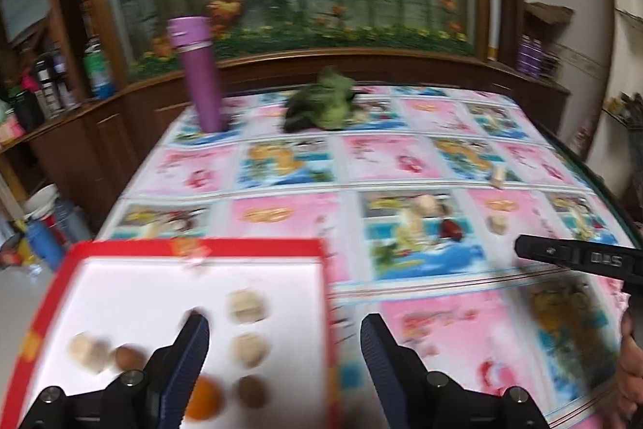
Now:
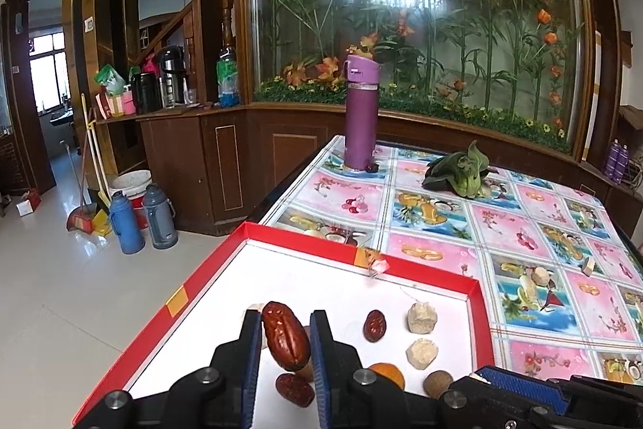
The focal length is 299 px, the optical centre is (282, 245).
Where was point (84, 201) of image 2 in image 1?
[7, 235]
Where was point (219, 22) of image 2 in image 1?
[81, 16]
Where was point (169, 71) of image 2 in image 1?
[45, 80]
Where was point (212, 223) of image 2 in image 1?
hidden
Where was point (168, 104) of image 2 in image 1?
[51, 114]
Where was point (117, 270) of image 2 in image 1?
hidden
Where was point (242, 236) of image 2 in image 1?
[76, 258]
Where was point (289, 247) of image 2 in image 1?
[118, 255]
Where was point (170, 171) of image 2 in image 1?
[71, 178]
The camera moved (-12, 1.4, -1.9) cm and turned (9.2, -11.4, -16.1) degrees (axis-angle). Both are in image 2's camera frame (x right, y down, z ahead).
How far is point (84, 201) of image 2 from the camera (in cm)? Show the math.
In image 1: (7, 235)
Lens distortion: too large to triangulate
Depth by eye ≈ 189.8 cm
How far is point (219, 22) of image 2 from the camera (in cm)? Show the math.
In image 1: (81, 16)
Lens distortion: too large to triangulate
Depth by eye ≈ 124.4 cm
